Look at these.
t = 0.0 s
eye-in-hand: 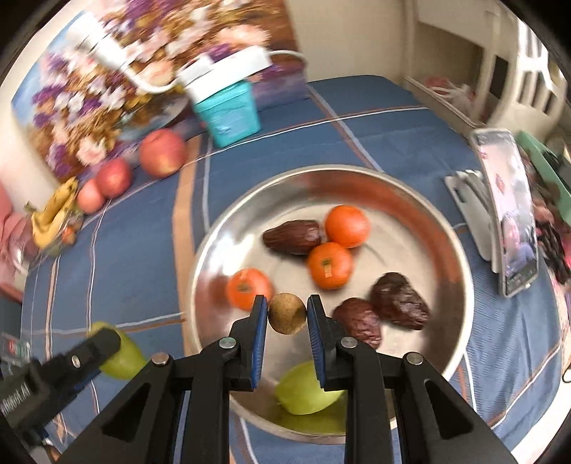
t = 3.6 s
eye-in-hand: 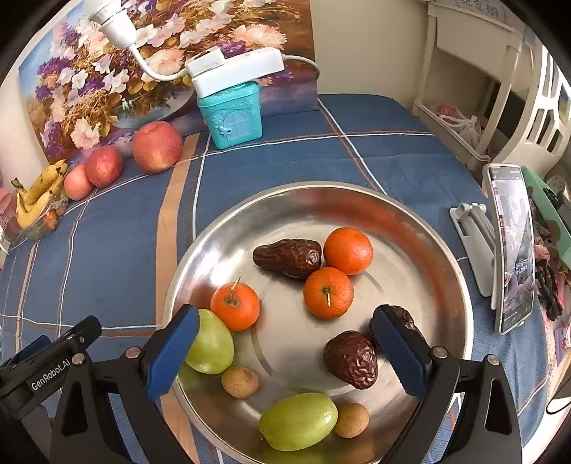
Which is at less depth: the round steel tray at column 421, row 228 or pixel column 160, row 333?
pixel column 160, row 333
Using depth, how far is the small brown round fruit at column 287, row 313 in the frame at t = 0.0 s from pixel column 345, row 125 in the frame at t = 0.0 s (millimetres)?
275
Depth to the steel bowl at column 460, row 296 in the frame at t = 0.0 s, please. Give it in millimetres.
126
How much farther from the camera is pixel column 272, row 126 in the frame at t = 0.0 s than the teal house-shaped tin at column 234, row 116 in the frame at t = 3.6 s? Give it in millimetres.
55
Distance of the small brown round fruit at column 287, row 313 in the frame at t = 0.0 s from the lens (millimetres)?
114
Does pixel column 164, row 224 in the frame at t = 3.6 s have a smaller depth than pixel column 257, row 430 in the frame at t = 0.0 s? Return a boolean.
False
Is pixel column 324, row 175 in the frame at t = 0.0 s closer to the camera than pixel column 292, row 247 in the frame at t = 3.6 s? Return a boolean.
False
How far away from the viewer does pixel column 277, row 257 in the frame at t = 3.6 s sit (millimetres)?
163
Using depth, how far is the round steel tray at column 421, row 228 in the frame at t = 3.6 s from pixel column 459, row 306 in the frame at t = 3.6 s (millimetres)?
72
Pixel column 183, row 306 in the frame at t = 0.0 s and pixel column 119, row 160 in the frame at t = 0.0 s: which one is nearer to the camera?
pixel column 183, row 306 in the frame at t = 0.0 s
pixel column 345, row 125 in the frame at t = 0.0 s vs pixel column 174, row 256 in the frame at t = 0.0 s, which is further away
pixel column 345, row 125 in the frame at t = 0.0 s
